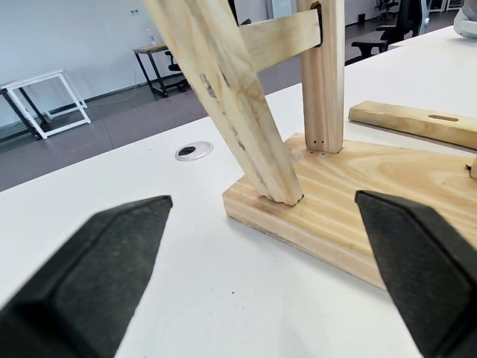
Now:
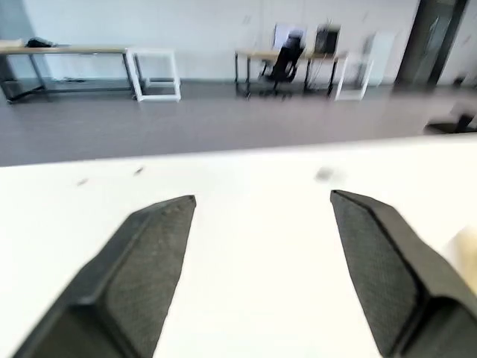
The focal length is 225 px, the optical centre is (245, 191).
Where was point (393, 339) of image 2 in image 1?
on the gripper
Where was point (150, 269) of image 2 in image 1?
on the gripper
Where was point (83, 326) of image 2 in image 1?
on the gripper
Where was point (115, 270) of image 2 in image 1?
on the gripper
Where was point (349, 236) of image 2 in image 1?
on the gripper
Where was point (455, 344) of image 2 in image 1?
on the gripper
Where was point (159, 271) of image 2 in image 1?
on the gripper
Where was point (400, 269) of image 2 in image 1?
on the gripper
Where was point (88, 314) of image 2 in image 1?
on the gripper
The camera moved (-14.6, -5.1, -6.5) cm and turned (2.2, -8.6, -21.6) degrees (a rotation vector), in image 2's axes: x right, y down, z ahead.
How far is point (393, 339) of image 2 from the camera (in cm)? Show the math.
In image 1: it moves with the camera, so can't triangulate
Estimated depth ≈ 5.8 cm
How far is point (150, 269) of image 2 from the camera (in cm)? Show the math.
In image 1: it moves with the camera, so can't triangulate
Estimated depth ≈ 6.6 cm
